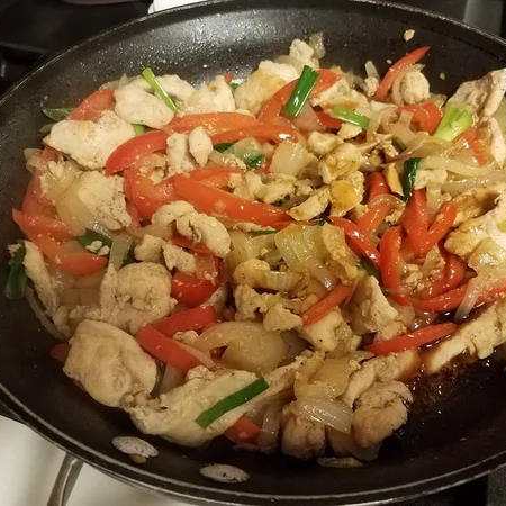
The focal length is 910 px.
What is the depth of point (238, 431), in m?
0.37
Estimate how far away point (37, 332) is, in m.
0.39
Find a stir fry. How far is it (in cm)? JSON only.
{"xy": [285, 250], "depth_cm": 40.3}
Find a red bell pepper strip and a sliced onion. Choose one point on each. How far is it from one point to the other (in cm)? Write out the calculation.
Red bell pepper strip: pixel (226, 202), depth ≈ 42.5 cm
Sliced onion: pixel (325, 413), depth ≈ 36.2 cm
Difference in the image plane ≈ 9.7 cm
Depth difference = 42.5 - 36.2 = 6.3 cm
Total distance = sqrt(difference in the image plane^2 + depth difference^2) = sqrt(9.7^2 + 6.3^2) = 11.6 cm
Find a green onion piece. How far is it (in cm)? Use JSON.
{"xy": [231, 403], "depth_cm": 36.0}
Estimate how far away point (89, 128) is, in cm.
43.7
